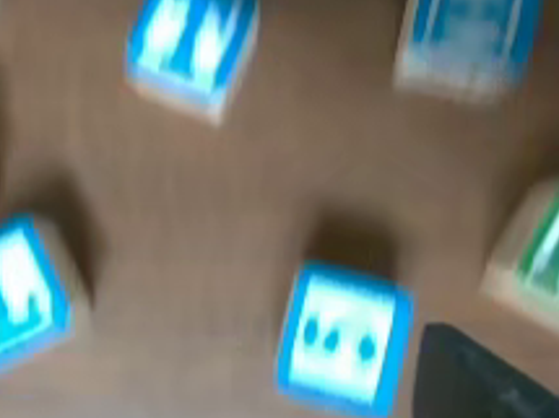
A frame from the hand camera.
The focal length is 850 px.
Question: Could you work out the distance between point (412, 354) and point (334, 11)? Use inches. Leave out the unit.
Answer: 4.2

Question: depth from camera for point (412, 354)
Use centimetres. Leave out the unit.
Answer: 26.3

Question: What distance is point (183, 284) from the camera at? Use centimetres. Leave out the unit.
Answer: 26.3

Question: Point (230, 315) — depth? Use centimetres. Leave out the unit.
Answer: 26.3

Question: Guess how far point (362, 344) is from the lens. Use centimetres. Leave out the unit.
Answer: 23.3

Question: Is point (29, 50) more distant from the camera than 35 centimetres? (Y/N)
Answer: N.

